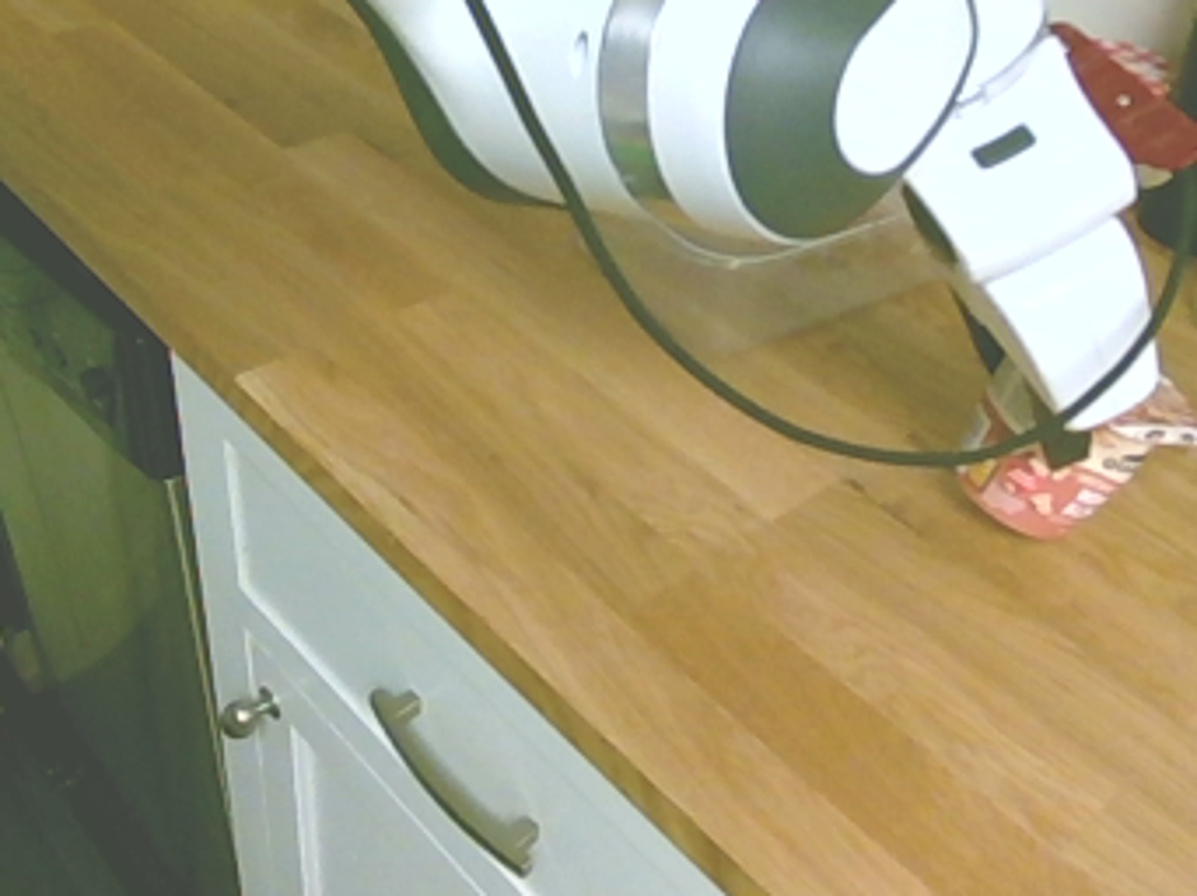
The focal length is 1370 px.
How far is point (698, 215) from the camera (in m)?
0.408
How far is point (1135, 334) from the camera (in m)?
0.469
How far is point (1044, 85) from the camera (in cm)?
46.2
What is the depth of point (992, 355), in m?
0.641
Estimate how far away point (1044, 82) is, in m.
0.463
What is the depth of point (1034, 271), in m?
0.459
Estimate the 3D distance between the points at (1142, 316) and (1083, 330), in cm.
2.1
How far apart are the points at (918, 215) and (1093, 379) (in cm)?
8.3
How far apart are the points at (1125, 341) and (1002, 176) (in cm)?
7.3
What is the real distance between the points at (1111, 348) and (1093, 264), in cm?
3.3
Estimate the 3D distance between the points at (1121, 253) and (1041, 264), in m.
0.026
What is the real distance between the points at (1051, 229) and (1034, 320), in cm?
3.3
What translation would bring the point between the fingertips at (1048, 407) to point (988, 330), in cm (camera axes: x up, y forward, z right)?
3.5, 0.2, -2.7
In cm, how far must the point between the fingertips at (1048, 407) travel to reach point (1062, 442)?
4.6
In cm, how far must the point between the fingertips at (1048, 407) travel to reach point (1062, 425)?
5.6
